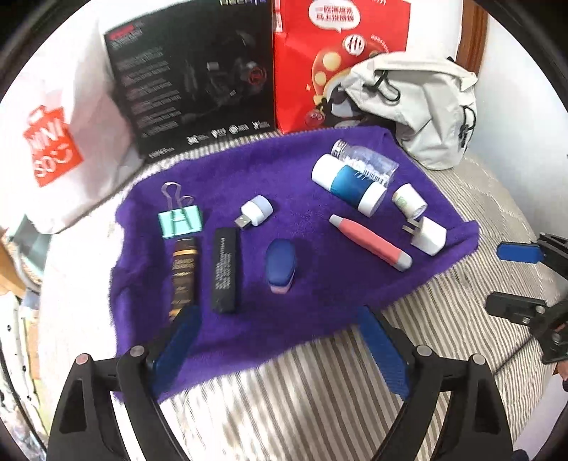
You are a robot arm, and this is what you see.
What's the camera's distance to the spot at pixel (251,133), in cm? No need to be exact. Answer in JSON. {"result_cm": 30}
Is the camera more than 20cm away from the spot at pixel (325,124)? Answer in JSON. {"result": true}
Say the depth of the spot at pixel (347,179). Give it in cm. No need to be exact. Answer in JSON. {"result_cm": 20}
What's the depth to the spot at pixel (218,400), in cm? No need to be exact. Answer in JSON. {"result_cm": 13}
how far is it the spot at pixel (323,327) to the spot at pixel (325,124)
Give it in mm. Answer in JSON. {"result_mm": 303}
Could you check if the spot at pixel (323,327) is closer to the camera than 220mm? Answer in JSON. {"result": true}
